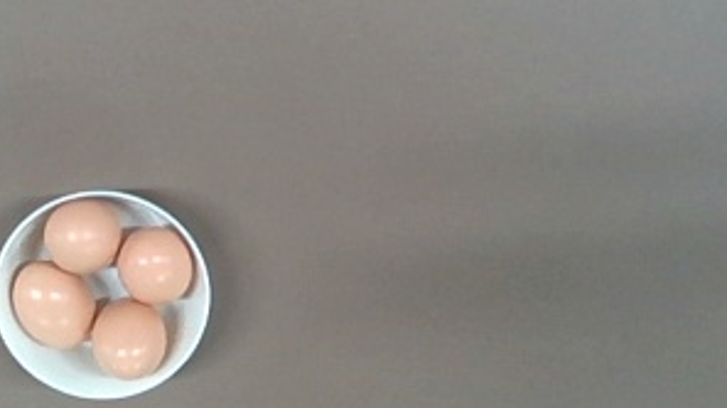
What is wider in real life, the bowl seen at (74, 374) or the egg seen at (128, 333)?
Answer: the bowl
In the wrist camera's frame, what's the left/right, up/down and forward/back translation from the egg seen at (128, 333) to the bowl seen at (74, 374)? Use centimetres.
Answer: left 3 cm, then down 3 cm, then forward 2 cm
